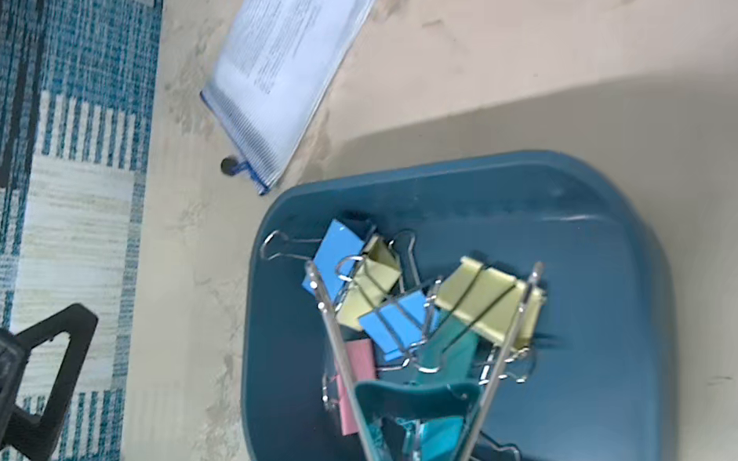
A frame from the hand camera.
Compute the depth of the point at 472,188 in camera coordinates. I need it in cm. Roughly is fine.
approximately 25 centimetres
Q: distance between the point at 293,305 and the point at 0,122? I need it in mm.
approximately 469 millimetres
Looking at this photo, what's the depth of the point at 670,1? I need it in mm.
approximately 230 millimetres
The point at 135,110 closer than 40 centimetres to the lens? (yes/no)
no
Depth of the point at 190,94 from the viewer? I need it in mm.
approximately 588 millimetres
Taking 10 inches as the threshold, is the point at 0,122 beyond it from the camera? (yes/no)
yes
